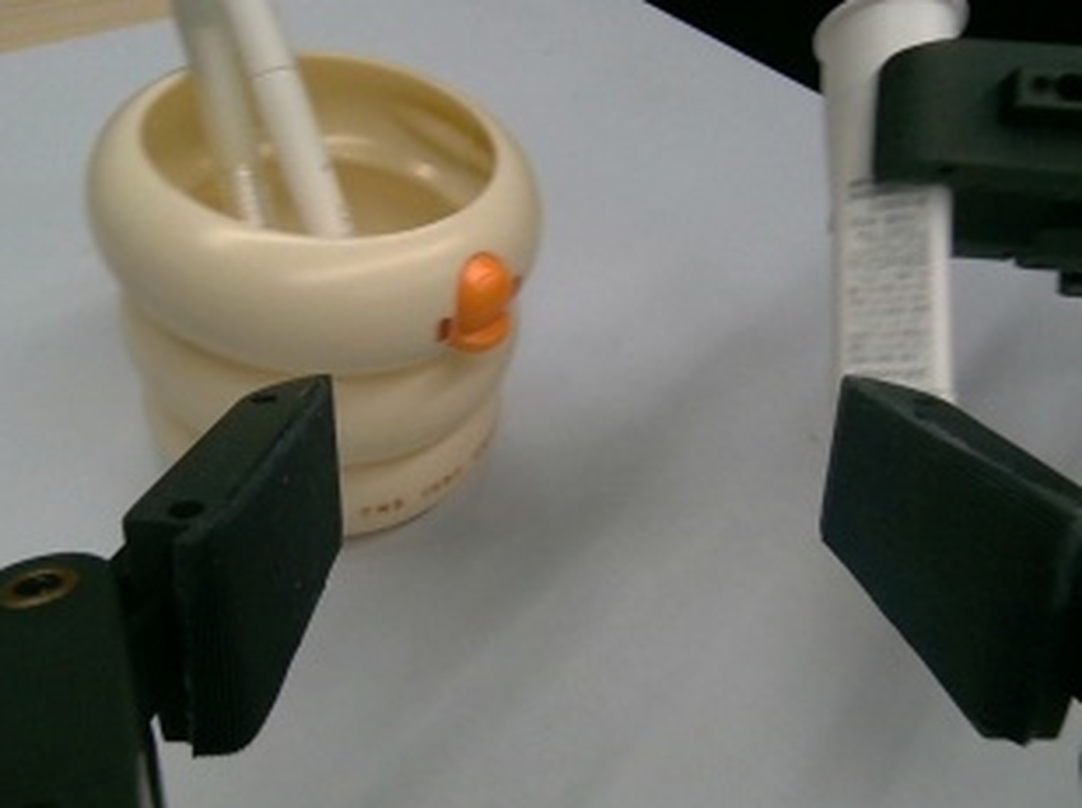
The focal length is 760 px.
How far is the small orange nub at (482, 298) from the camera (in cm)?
16.3
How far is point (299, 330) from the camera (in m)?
0.151
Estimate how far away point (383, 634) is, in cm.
20.1
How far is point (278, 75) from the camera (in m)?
0.181
